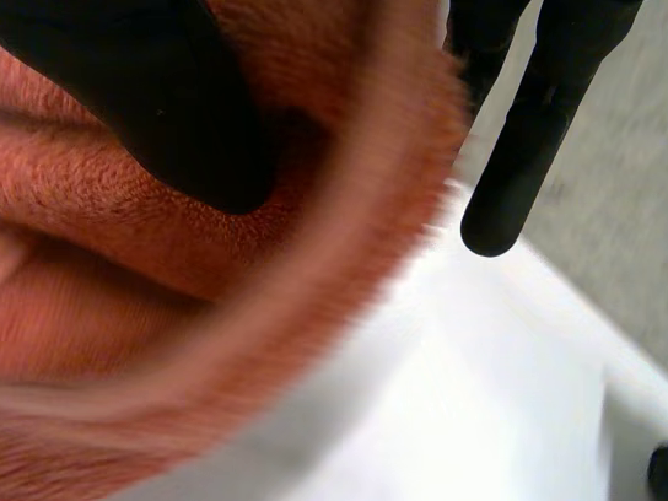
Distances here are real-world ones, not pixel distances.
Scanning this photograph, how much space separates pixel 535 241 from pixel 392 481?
46.8cm

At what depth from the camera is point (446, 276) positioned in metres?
0.410

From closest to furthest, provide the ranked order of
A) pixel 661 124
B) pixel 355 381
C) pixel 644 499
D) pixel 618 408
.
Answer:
pixel 355 381
pixel 644 499
pixel 618 408
pixel 661 124

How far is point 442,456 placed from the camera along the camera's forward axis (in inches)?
9.81

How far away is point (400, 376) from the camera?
278 millimetres

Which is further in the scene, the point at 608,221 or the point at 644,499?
the point at 608,221

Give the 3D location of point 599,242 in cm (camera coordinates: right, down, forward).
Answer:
(31.8, -1.0, 57.2)

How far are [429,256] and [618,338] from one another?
0.974 ft

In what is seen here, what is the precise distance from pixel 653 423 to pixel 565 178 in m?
0.285

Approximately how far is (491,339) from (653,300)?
1.012ft

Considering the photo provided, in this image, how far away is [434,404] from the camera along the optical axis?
27.6cm

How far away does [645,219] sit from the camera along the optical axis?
0.541 meters

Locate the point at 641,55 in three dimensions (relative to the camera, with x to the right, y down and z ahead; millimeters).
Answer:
(335, -212, 513)

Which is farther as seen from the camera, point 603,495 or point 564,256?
point 564,256

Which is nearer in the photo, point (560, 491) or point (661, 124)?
point (560, 491)

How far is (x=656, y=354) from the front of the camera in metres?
0.560

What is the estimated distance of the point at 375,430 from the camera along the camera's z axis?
0.236 m

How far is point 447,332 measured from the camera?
34.2cm

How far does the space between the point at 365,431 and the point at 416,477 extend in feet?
0.106

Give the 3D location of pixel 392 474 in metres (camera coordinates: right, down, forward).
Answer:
(0.027, 0.103, 0.223)

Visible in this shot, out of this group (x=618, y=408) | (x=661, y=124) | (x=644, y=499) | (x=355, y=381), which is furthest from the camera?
(x=661, y=124)

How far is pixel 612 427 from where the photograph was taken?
37.1 centimetres

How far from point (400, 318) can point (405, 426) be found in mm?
85
